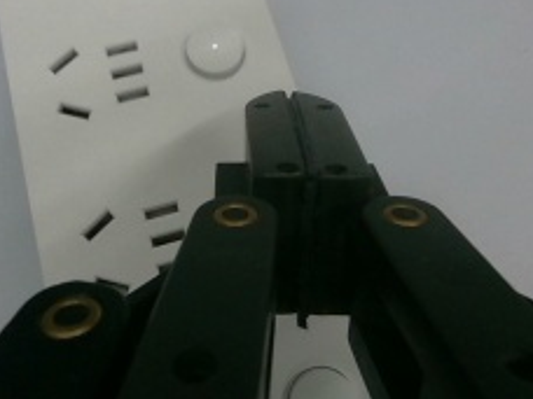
the round button at column 216, row 47 observed depth (metres) ... 0.125
the round button at column 216, row 47 real width (metres) ... 0.014
the white power strip at column 143, row 50 depth estimate (metres) ... 0.125
